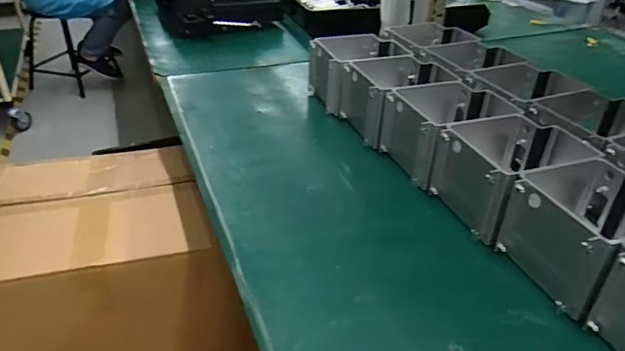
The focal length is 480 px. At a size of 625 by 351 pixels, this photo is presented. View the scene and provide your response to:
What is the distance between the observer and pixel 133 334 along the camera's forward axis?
0.801 metres

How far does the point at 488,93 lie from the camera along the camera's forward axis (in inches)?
28.79

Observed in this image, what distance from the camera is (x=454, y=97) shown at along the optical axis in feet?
2.525

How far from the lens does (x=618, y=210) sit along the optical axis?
0.575 metres

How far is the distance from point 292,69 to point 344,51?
19.2 centimetres

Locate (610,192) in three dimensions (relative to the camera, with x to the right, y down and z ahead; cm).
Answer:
(35.0, 2.1, 56.9)

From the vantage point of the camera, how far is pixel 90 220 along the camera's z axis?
2.639ft

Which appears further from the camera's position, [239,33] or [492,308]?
[239,33]

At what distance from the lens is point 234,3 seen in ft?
4.002

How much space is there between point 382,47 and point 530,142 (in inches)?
14.39

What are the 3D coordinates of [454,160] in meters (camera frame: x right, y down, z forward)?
(0.184, -0.019, 0.627)

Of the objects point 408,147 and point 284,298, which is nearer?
point 284,298

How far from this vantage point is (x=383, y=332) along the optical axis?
1.600 ft

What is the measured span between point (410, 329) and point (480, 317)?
0.260ft

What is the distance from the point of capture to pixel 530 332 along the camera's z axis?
1.603 ft

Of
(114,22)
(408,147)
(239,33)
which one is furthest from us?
(114,22)

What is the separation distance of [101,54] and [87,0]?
30.8 cm

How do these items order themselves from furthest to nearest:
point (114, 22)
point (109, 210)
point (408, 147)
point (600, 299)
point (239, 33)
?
point (114, 22), point (239, 33), point (109, 210), point (408, 147), point (600, 299)

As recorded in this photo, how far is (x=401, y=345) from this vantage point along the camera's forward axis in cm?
47.6

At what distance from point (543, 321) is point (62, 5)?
7.975ft

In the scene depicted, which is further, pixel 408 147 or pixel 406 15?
pixel 406 15

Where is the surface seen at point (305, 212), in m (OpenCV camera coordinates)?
(-0.009, 0.048, 0.637)

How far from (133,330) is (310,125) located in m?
0.475
